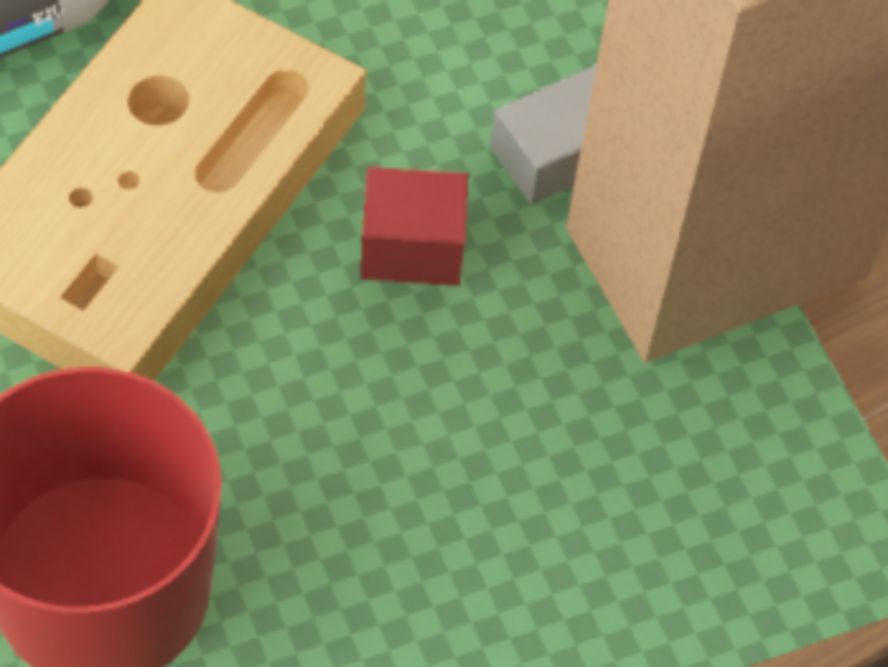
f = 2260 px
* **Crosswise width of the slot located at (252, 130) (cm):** 1.5
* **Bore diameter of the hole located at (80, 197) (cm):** 0.8
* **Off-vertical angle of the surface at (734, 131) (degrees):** 0
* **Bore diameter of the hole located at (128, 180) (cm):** 0.8
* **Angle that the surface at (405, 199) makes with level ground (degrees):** 0
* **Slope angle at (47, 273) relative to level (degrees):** 0
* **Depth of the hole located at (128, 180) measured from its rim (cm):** 0.6
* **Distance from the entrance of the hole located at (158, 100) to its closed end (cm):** 1.8
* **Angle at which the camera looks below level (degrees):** 59
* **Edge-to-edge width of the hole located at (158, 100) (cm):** 2.1
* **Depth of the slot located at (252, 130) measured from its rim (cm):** 1.2
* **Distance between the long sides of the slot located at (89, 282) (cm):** 1.0
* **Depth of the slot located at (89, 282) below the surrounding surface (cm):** 1.3
